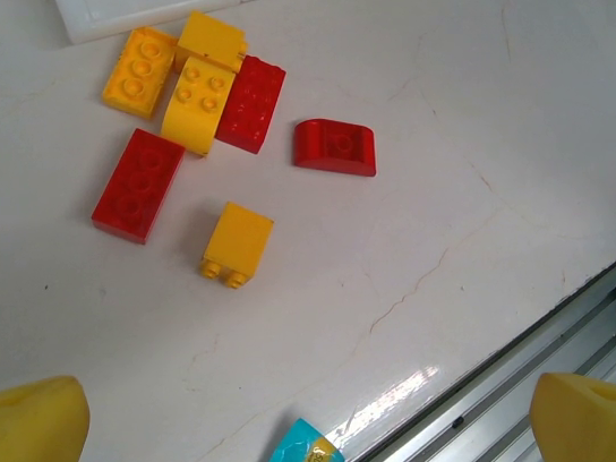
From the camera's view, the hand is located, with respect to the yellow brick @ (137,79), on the right.
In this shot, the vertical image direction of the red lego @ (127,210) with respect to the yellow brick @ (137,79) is down.
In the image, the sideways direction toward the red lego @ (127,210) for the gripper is left.
